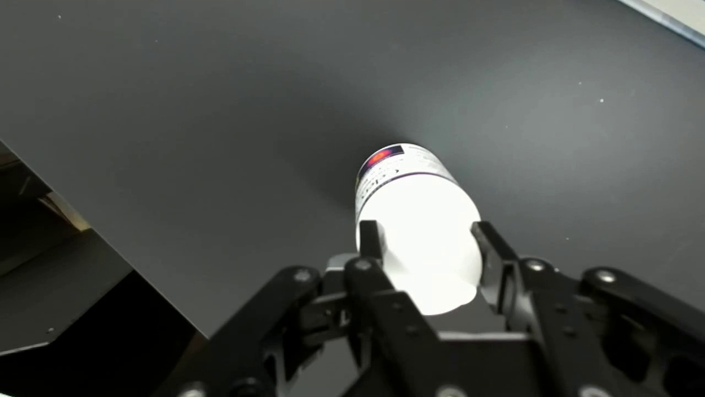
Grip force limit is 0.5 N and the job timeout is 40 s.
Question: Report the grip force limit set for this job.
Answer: The grip force limit is 0.5 N.

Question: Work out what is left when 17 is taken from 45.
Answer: 28

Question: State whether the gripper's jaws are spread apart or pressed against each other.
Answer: The gripper's jaws are spread apart, with the white container between them.

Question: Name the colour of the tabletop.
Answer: The tabletop is dark grey.

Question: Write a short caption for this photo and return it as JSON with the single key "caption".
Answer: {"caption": "A robot gripper reaching around a white container with a printed label"}

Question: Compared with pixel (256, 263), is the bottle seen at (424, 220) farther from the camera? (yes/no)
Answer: No.

